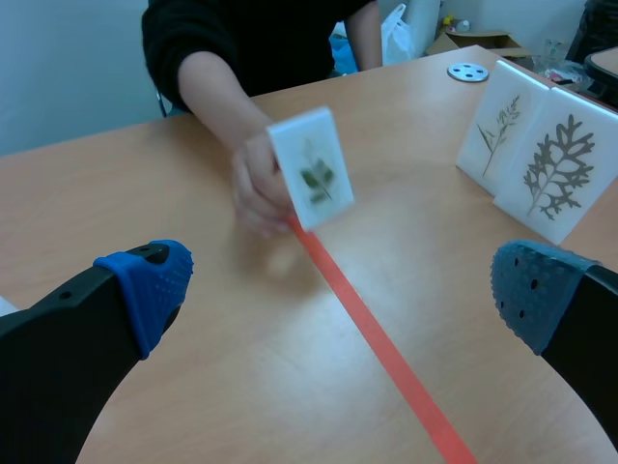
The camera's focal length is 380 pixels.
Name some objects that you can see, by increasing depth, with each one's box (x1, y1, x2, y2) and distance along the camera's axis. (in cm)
- red tape strip: [291, 220, 477, 464]; 29.6 cm
- white plastic bag: [381, 4, 414, 66]; 184.4 cm
- cardboard box: [426, 31, 533, 58]; 207.6 cm

